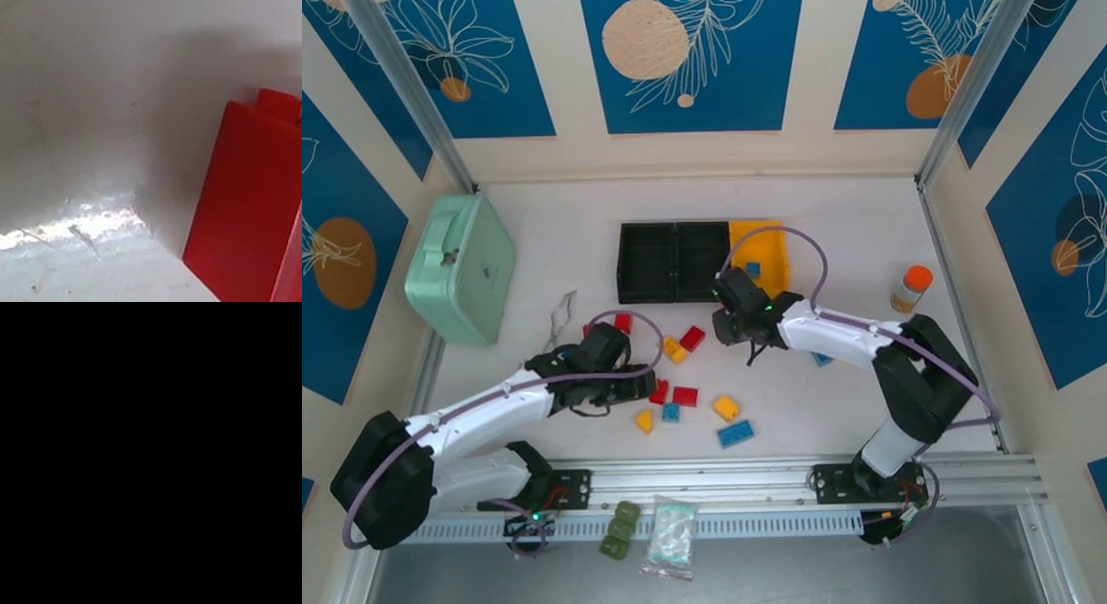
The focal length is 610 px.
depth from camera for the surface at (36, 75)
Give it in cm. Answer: 11.5 centimeters
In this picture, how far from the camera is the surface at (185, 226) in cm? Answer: 13.8 centimeters
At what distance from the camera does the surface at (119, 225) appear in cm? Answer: 13.2 centimeters
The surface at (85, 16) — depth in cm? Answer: 11.6 centimeters
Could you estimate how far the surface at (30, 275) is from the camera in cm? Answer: 12.7 centimeters
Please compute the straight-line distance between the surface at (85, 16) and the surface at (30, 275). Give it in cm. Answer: 5.3 centimeters
